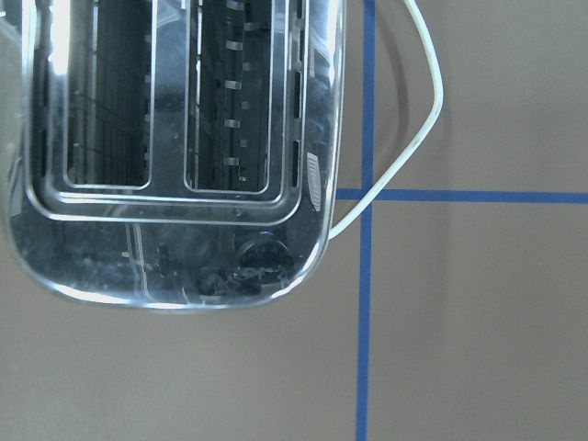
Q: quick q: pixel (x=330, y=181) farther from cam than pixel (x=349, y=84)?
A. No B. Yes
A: A.
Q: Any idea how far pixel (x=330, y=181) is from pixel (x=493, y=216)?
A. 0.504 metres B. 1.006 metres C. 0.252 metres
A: C.
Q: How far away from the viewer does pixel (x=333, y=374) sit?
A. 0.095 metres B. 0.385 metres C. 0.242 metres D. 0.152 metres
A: B.
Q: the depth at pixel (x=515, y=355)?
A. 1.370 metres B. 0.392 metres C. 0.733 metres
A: B.
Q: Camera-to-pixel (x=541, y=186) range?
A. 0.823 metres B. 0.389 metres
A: B.
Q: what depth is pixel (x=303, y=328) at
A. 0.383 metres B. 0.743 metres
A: A.
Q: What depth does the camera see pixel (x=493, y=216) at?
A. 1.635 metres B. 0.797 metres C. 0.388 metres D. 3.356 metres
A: C.
